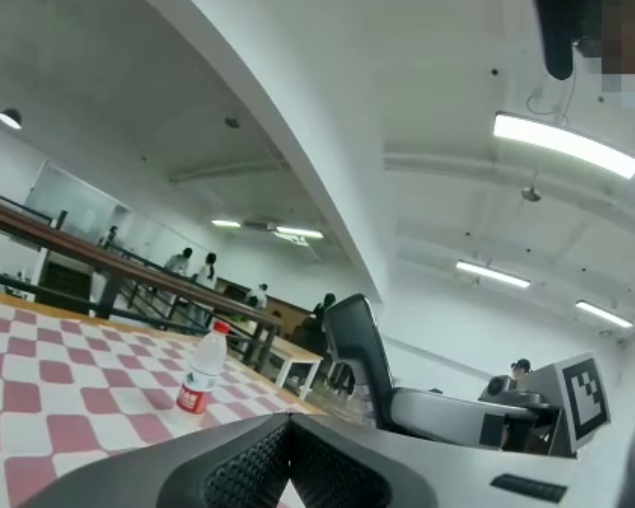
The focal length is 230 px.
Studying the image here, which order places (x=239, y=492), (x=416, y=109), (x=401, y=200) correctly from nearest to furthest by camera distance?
(x=239, y=492) < (x=416, y=109) < (x=401, y=200)

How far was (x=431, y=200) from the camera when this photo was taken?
10.961 feet

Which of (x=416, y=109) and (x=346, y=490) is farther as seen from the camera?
(x=416, y=109)

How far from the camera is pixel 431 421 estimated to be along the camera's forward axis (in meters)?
0.111

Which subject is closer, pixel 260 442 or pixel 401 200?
pixel 260 442

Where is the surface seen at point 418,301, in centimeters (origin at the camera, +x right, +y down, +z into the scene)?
(213.2, 94.1, 462.3)

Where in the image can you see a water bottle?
(201, 372)

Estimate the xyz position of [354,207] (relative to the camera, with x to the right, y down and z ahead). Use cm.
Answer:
(40.8, -51.1, 256.5)

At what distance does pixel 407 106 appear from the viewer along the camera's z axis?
2364mm

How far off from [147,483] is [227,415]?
0.550 metres

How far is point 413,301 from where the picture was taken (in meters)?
4.653

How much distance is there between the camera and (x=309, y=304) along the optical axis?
5.217m

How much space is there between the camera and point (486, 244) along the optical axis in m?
3.559

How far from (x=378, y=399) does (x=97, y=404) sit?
461 millimetres

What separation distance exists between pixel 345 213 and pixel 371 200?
872 millimetres

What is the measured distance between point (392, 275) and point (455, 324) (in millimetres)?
1662

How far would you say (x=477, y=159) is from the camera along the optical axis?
248.9 centimetres

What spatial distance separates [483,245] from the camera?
11.898 feet
